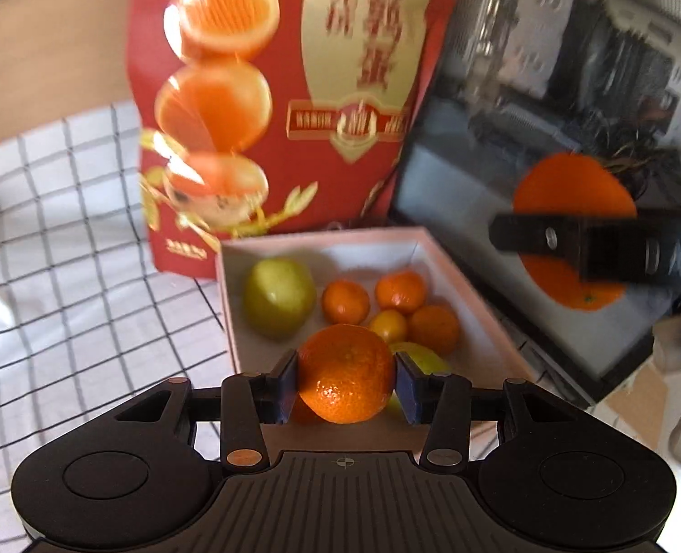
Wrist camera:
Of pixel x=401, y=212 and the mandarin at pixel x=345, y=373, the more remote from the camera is pixel x=401, y=212.
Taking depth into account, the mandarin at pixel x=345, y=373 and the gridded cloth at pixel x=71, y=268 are 0.27 m apart.
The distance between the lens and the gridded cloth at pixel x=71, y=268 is 0.24 m.
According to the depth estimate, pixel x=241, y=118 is 0.22 m from the camera.
